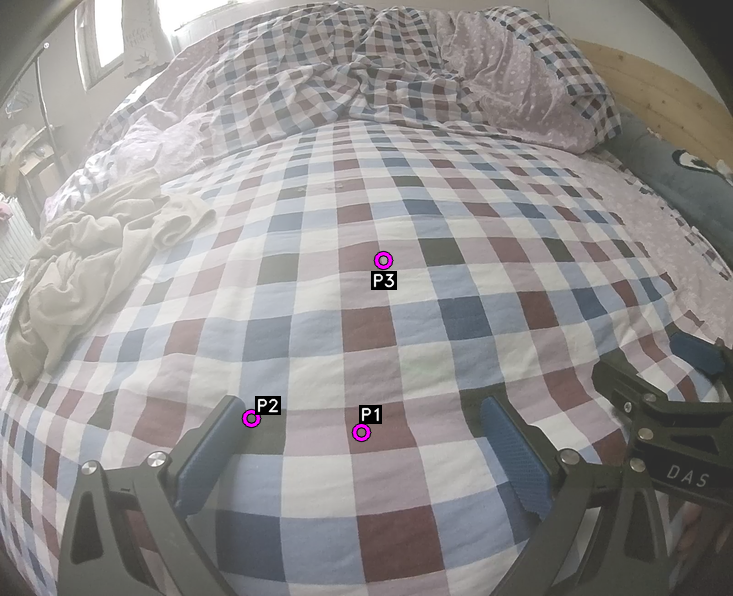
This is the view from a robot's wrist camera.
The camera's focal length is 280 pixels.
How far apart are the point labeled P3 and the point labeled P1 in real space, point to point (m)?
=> 0.096 meters
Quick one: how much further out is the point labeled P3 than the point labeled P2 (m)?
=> 0.052 meters
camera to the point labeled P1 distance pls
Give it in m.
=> 0.100 meters
